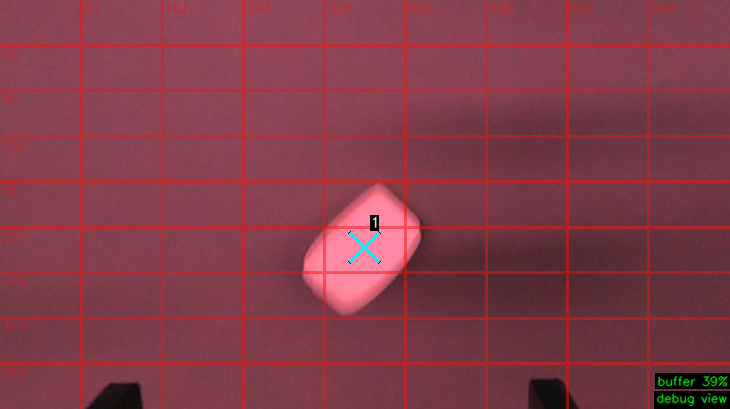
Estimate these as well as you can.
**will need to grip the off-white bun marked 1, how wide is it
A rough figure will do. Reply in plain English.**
The width of the off-white bun marked 1 is 5 centimetres.

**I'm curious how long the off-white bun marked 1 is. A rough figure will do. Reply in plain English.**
The longest side of the off-white bun marked 1 is approximately 7 centimetres.

